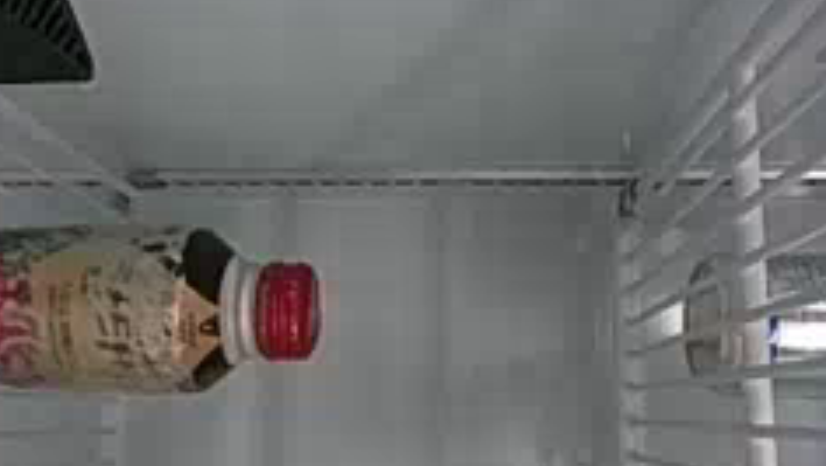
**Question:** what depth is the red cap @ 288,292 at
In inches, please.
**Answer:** 11.0

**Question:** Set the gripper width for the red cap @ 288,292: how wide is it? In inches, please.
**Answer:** 0.9

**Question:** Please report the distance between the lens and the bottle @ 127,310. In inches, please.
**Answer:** 10.6

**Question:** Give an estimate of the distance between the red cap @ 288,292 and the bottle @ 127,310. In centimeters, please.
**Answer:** 5.7

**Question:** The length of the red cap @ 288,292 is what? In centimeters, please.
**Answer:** 3.5

